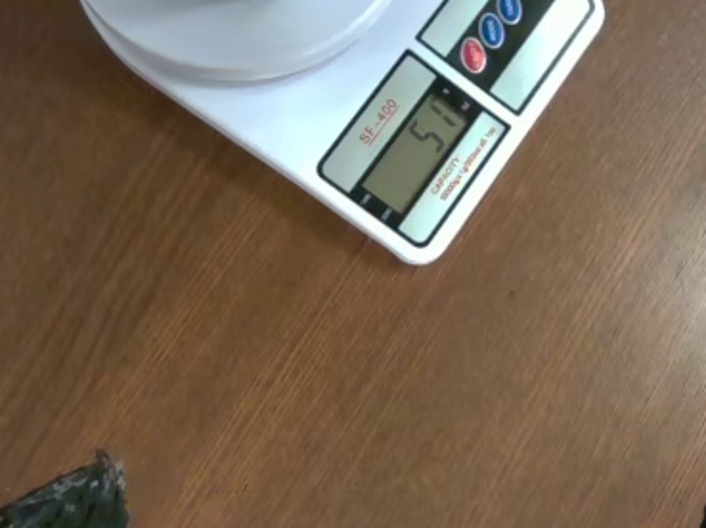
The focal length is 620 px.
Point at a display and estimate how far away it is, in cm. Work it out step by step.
Position in the image: (429, 134)
Opposite edges: (381, 198), (451, 107)
Span in pixels = √((451 − 381)² + (198 − 107)²) = 115 px
True span ≈ 5.0 cm
Distance = focal length × true span ÷ span in pixels = 620 × 5.0 ÷ 115 = 27.0 cm
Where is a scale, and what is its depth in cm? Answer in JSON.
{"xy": [377, 73], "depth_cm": 26.3}
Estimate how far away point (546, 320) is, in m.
0.274
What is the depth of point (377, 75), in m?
0.263
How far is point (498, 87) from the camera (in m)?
0.271
